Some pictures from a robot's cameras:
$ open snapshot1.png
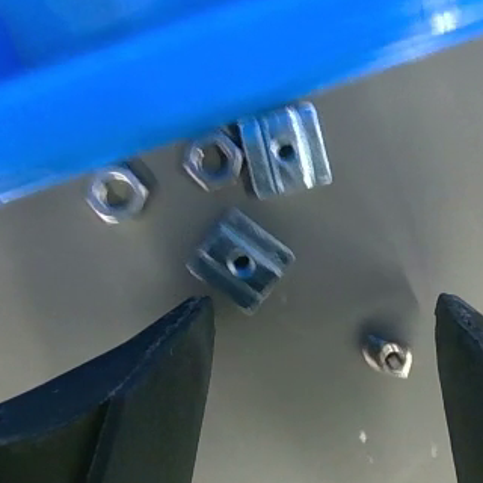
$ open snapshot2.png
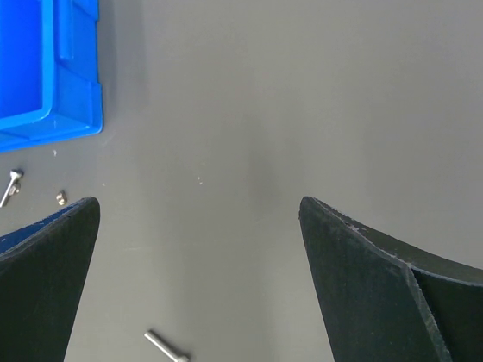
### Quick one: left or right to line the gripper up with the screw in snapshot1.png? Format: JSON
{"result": "right"}

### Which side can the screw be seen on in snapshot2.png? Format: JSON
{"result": "left"}

